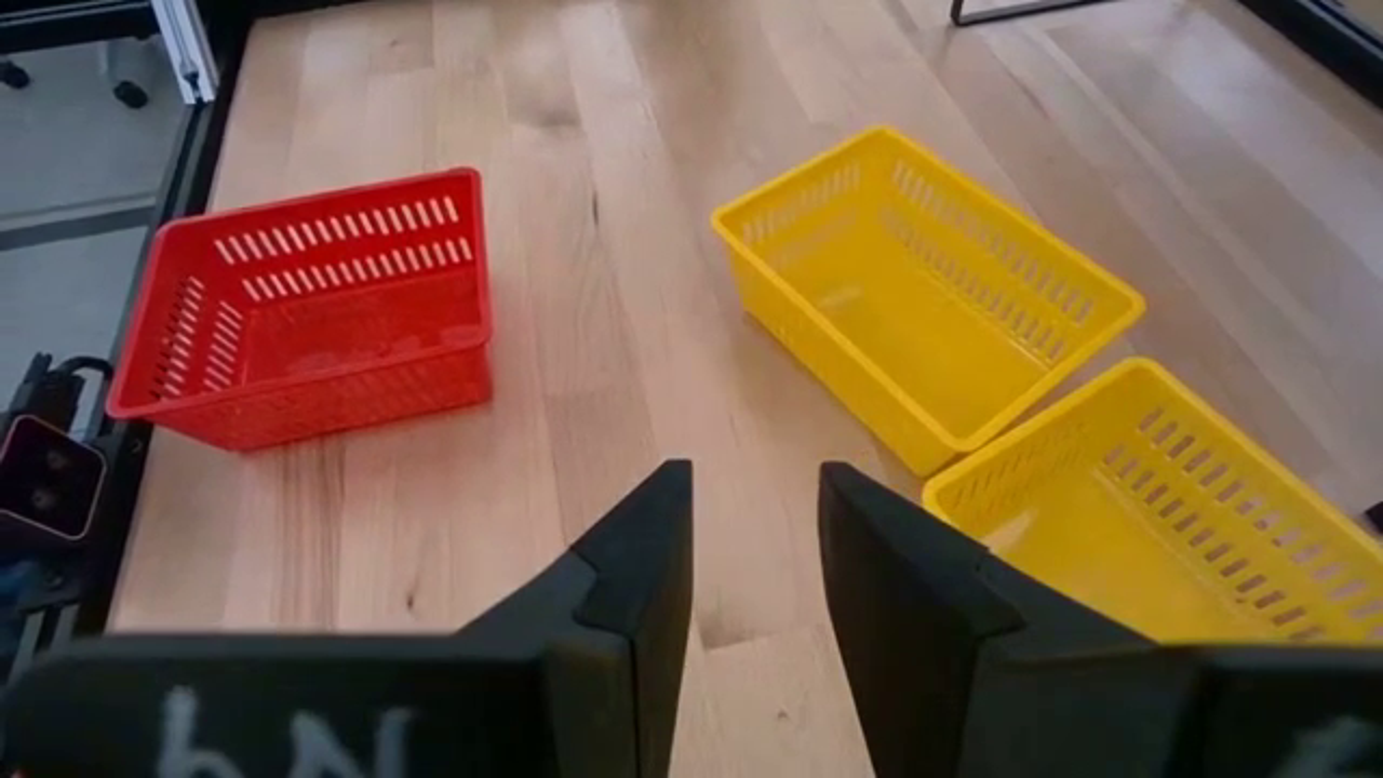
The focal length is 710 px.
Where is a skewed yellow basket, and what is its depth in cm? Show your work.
Position in the image: (934, 303)
Opposite edges: (817, 377), (992, 197)
Span in the image = sqrt((992 - 817)^2 + (377 - 197)^2) = 251 px
Actual span ≈ 11.5 cm
Depth = focal length * actual span / span in the image = 710 * 11.5 / 251 = 32.5 cm
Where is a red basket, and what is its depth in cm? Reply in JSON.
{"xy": [310, 333], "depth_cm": 36.3}
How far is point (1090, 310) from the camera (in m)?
0.298
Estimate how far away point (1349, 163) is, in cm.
40.3
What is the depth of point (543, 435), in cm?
32.1
